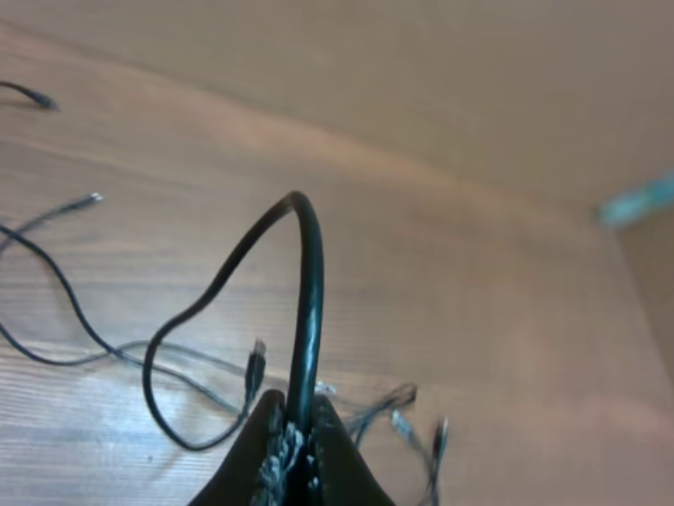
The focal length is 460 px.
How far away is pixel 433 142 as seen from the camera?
750mm

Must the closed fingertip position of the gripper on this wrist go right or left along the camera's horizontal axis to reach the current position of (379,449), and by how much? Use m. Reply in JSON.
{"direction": "right", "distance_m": 0.055}

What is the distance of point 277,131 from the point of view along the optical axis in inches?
25.51

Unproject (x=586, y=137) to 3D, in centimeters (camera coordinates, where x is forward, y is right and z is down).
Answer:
(76.0, 39.9, -18.6)

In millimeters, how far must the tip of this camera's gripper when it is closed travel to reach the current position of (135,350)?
393

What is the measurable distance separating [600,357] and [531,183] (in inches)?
12.64

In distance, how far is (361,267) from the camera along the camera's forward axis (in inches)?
24.28

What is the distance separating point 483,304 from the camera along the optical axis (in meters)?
0.70

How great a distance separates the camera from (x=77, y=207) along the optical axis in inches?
18.26

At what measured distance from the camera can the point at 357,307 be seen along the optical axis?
0.59m

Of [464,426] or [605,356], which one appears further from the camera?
[605,356]

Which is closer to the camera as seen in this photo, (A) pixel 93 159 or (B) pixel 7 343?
(B) pixel 7 343

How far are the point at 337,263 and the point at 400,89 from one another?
0.26 metres

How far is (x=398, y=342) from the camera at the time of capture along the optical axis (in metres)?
0.59

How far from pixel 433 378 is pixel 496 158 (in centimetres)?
40.7

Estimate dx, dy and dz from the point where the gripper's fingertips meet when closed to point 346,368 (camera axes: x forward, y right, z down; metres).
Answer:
(0.446, 0.018, 0.103)

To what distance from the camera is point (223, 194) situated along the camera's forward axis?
1.838ft

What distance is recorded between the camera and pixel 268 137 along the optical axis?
635mm

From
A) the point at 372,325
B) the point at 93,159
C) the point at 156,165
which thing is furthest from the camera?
the point at 372,325

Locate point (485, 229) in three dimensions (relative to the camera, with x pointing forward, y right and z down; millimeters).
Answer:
(778, 244, -39)

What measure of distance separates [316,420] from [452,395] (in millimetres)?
565

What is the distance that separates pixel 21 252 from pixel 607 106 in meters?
0.79

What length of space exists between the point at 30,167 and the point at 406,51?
18.41 inches

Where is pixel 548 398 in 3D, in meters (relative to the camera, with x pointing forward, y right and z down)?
(0.683, 0.305, 0.211)

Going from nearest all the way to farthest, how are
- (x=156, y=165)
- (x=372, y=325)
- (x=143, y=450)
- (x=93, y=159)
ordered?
(x=143, y=450) → (x=93, y=159) → (x=156, y=165) → (x=372, y=325)

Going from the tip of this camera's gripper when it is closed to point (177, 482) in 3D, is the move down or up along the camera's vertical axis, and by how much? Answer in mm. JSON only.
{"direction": "down", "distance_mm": 176}

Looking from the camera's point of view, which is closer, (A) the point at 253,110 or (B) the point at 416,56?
(B) the point at 416,56
